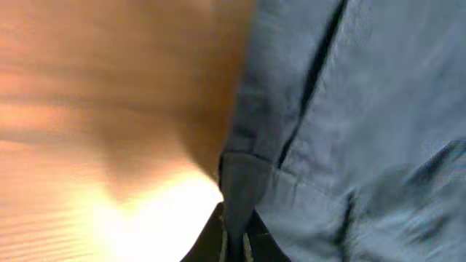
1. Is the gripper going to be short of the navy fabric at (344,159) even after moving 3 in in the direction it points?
Yes.
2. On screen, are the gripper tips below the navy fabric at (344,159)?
Yes.
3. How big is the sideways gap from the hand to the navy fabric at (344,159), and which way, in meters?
right by 0.09
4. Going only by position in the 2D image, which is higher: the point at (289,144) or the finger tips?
The point at (289,144).
